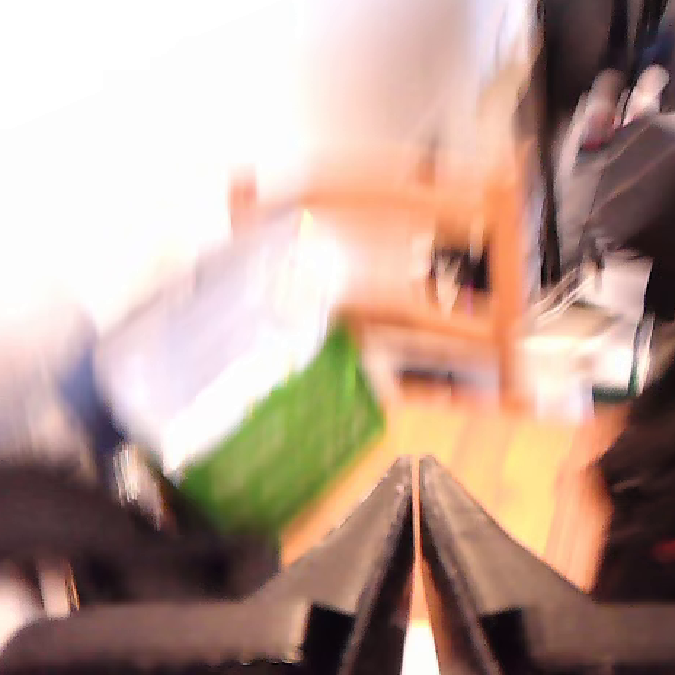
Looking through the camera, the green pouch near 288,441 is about 0.495 m away.
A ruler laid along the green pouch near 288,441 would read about 0.169 m.
